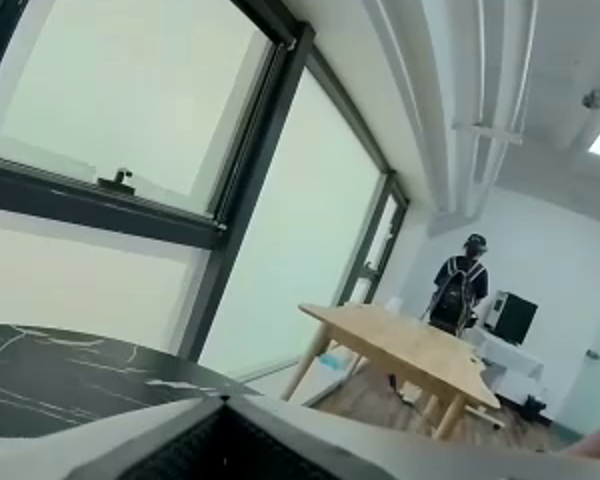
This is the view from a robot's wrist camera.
point (35, 291) distance from viewpoint	23.2 in.
point (413, 239) distance from viewpoint	140.3 in.
point (263, 201) distance from viewpoint	52.3 in.
point (195, 367) distance from viewpoint	19.0 in.
point (13, 365) distance from viewpoint	10.1 in.
point (475, 81) distance from viewpoint	54.8 in.
point (341, 327) camera range	45.2 in.
point (475, 81) ↔ point (195, 367) distance	68.0 in.
